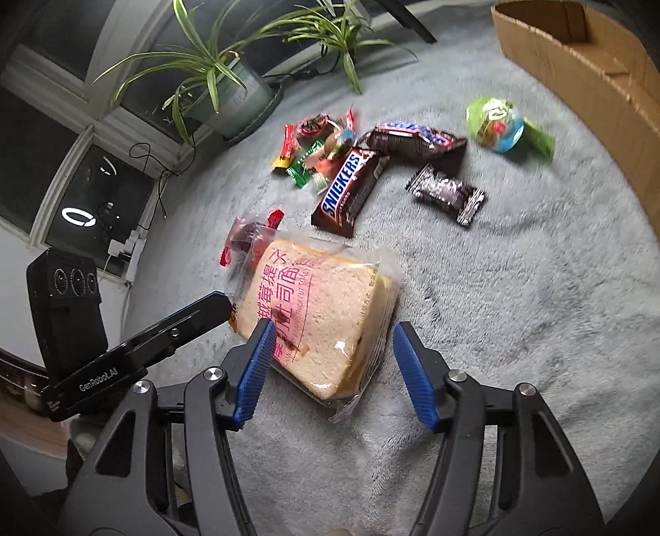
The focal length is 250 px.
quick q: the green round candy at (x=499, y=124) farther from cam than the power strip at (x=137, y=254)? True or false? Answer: false
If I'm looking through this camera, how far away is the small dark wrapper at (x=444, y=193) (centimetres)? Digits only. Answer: 15.0
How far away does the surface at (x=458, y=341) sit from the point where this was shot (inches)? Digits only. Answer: 4.9
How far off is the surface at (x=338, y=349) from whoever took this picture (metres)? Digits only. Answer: 0.128
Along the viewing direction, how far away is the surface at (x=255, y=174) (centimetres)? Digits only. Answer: 31.5
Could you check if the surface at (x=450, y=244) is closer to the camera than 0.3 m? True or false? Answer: true
